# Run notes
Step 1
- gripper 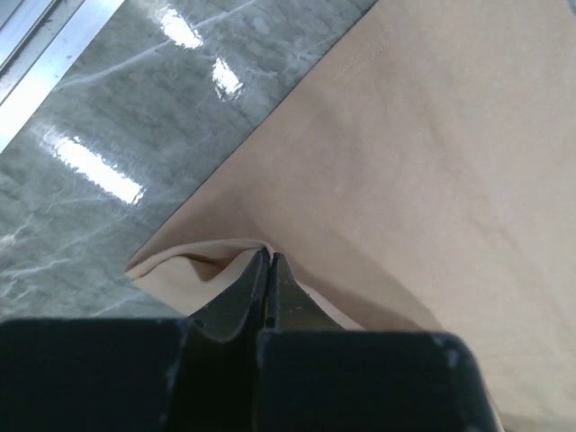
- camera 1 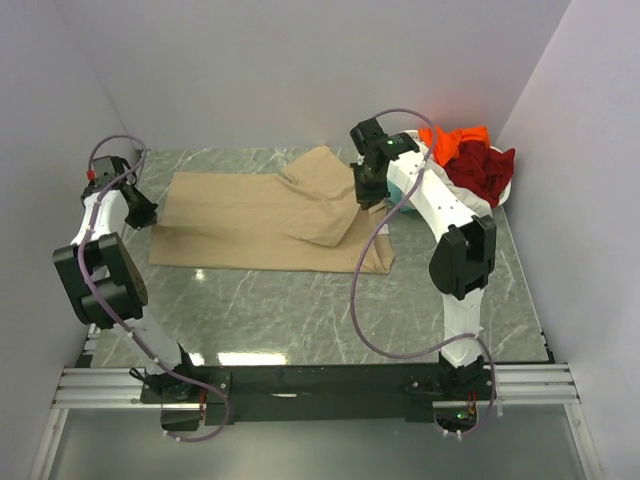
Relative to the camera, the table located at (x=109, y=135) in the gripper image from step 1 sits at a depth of eight inches.
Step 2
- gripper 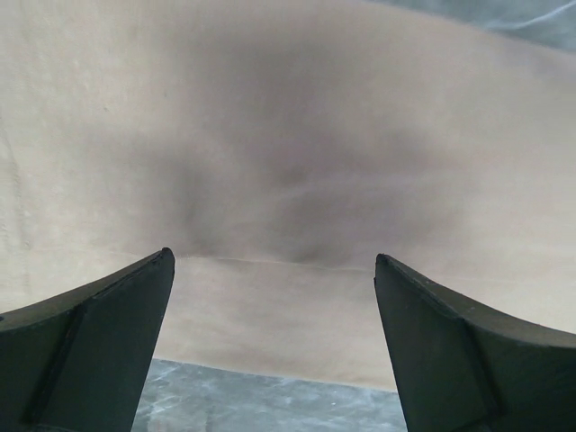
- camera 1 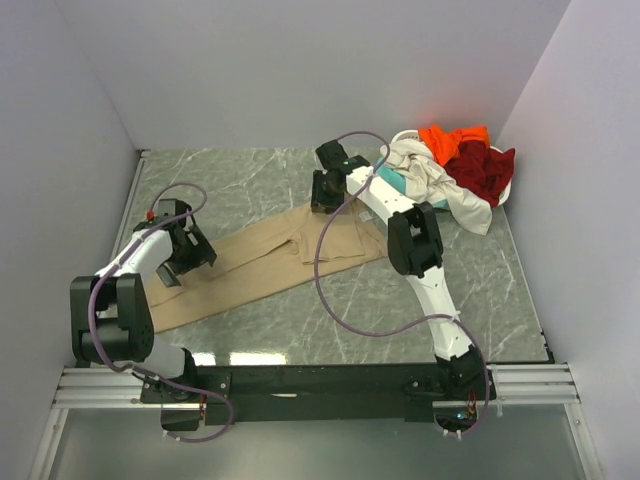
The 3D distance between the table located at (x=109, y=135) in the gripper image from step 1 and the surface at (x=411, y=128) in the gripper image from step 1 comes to eight inches.
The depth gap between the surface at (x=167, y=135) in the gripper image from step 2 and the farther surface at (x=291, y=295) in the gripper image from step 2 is two inches.
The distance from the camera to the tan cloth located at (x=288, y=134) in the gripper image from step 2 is six inches.
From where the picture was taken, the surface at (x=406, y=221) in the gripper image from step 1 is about eleven inches away.
